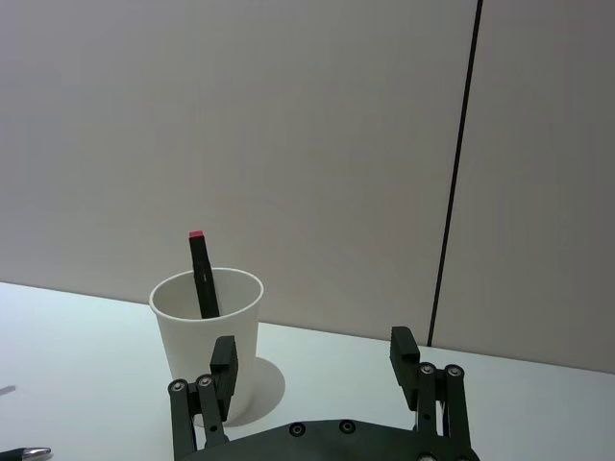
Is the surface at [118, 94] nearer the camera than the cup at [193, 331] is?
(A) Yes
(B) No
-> B
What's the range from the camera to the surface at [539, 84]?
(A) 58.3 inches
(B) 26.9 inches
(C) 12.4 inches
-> C
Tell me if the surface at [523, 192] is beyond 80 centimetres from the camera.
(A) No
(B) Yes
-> A
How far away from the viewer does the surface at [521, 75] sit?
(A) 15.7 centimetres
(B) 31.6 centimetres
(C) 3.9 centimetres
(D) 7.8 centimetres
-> B
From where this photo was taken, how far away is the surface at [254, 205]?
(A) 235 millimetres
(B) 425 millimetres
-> B
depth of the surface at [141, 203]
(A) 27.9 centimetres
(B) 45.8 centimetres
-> B
